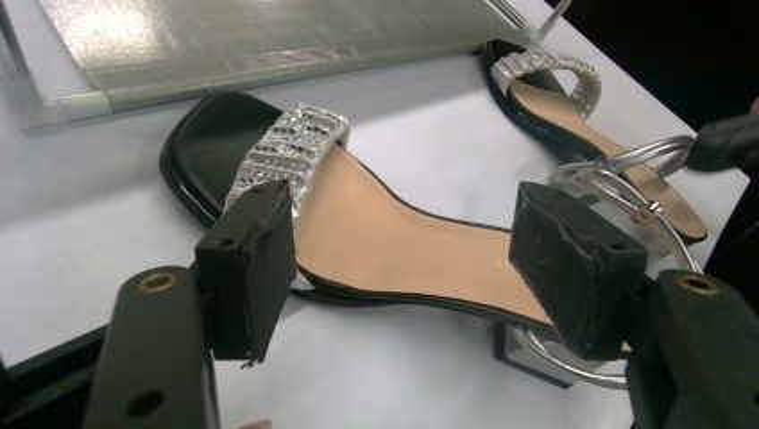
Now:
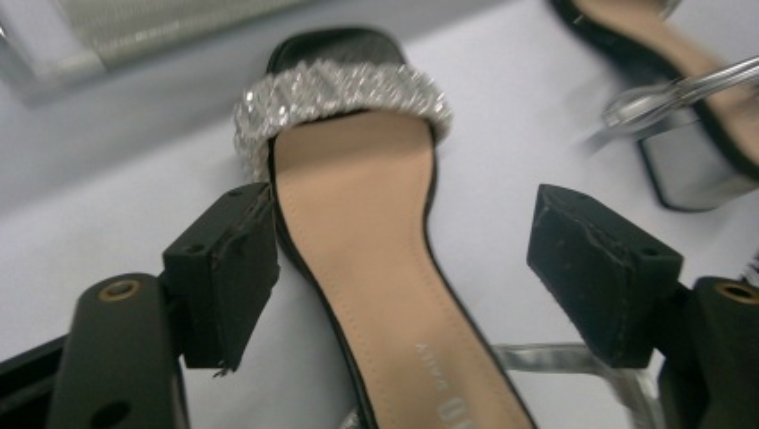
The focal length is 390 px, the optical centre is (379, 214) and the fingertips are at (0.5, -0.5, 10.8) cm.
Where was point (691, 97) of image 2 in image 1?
[613, 170]
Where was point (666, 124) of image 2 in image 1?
[597, 198]
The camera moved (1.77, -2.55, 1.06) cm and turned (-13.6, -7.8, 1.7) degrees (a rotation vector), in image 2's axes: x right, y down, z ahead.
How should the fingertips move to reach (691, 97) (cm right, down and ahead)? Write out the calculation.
Match in image 1: (613, 170)
Lens distortion: small
Corrected for the turn = (613, 170) rotated by (13.6, 7.8, -1.7) degrees = (708, 52)
Parallax in y = 52 - 97 = -45 px
Pixels from centre = 52 - 214 = -162 px
Depth = (focal length × move down - pixels from centre × move ahead) / parallax = (390 × (-2.55) - (-162) × 1.06) / (-45) = (-994.5 - (-171.72)) / (-45) = -822.78 / (-45) = 18.3 cm
Right of the camera ≈ 14.8 cm
Down from the camera ≈ -5.6 cm
From the fingertips = (right, down, depth) - fingertips = (14.8, -5.6, 18.3) - (0.5, -0.5, 10.8) = (14.3, -5.1, 7.5) cm
Would closing now pinch that exact spot? no
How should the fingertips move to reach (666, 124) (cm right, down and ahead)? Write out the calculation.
Match in image 1: (597, 198)
Lens distortion: small
Corrected for the turn = (597, 198) rotated by (13.6, 7.8, -1.7) degrees = (683, 88)
Parallax in y = 88 - 124 = -36 px
Pixels from centre = 88 - 214 = -126 px
Depth = (focal length × move down - pixels from centre × move ahead) / parallax = (390 × (-2.55) - (-126) × 1.06) / (-36) = (-994.5 - (-133.56)) / (-36) = -860.94 / (-36) = 23.9 cm
Right of the camera ≈ 17.8 cm
Down from the camera ≈ -5.6 cm
From the fingertips = (right, down, depth) - fingertips = (17.8, -5.6, 23.9) - (0.5, -0.5, 10.8) = (17.3, -5.1, 13.1) cm
Would closing now pinch that exact spot? no
